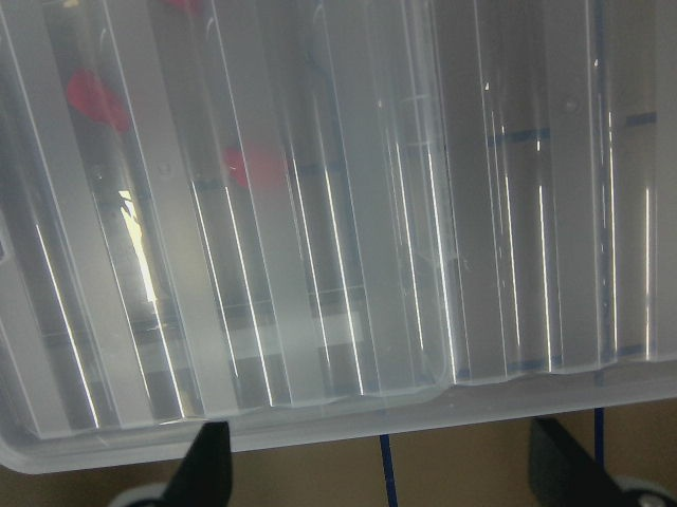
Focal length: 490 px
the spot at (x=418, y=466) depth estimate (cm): 55.5
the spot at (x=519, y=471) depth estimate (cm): 55.7
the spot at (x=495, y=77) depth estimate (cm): 45.7
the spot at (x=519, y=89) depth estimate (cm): 46.0
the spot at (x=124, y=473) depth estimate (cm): 55.3
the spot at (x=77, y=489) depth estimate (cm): 55.8
